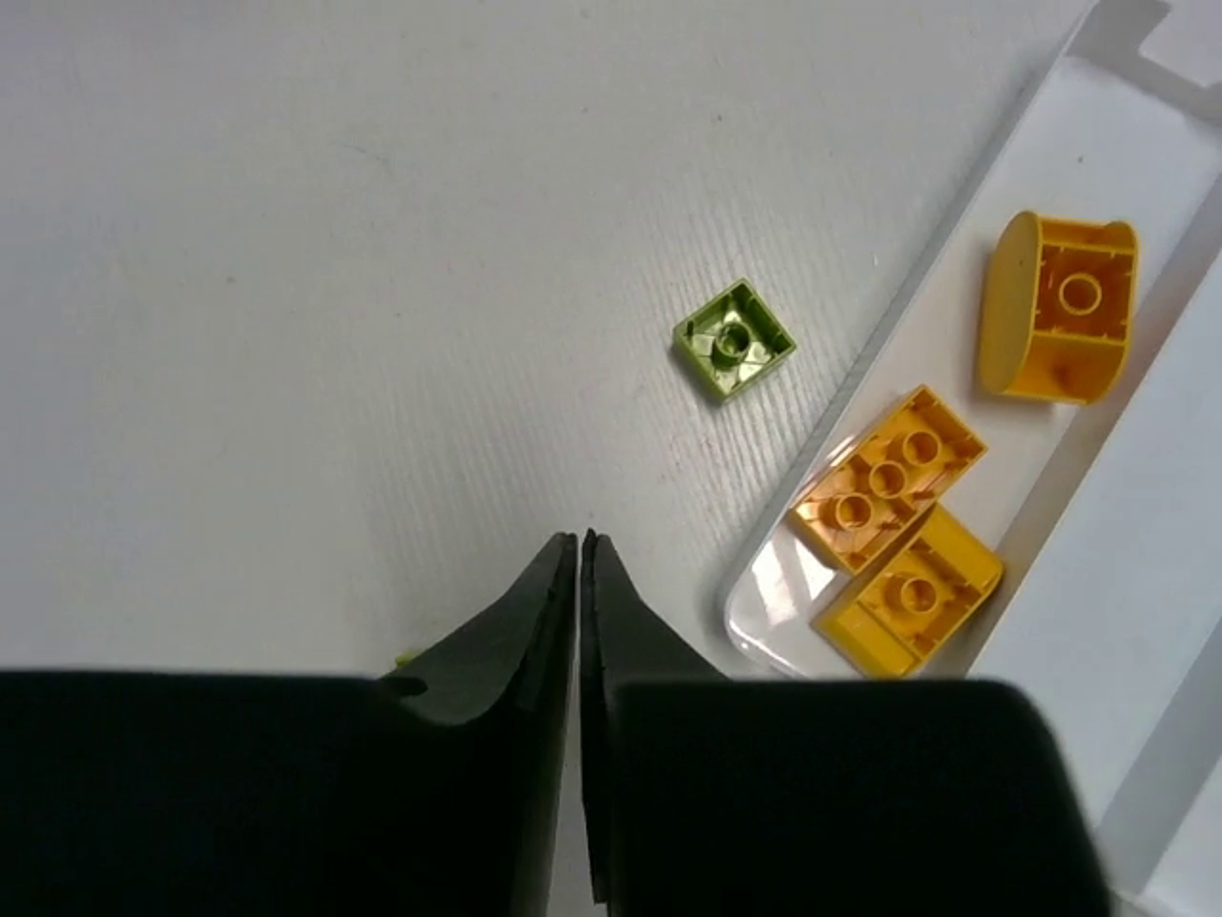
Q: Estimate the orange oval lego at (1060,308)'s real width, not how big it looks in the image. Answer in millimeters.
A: Around 48 mm across.
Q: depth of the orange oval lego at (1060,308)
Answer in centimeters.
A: Maybe 23.9 cm.
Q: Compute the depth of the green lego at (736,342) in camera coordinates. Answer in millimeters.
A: About 276 mm from the camera.
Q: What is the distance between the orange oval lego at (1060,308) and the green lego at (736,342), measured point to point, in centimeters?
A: Looks like 10.6 cm.
